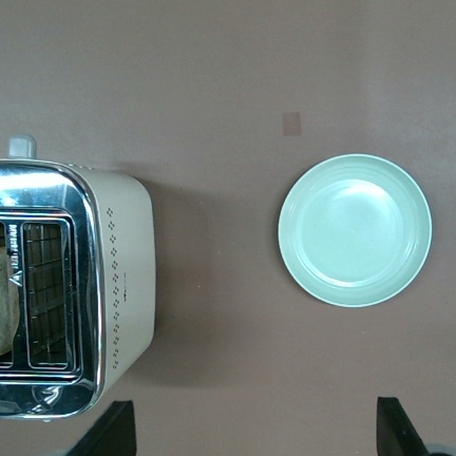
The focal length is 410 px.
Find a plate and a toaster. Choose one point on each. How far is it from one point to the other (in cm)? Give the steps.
Plate: pixel (355, 222), depth ≈ 54.6 cm
Toaster: pixel (73, 225), depth ≈ 37.1 cm
Offset in the image plane ≈ 28.8 cm
Depth offset = 54.6 - 37.1 = 17.5 cm
Distance = √(offset in the image plane² + depth offset²) = √(28.8² + 17.5²) = 33.7 cm
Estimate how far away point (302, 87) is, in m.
0.531
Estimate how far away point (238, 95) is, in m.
0.532
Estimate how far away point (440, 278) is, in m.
0.563
